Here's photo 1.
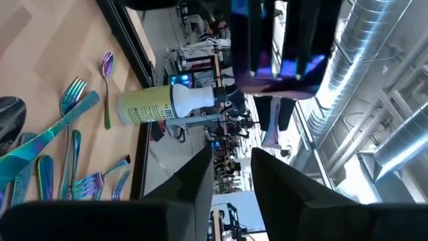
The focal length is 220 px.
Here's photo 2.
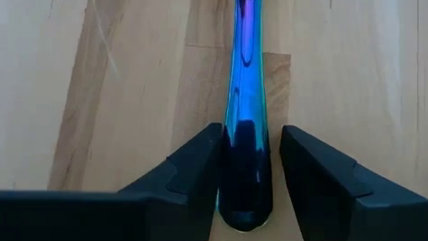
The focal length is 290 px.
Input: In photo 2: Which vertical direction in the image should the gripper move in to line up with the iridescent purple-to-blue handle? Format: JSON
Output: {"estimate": "down"}
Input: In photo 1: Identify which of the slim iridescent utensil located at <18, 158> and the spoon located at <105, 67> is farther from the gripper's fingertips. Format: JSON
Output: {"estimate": "spoon"}
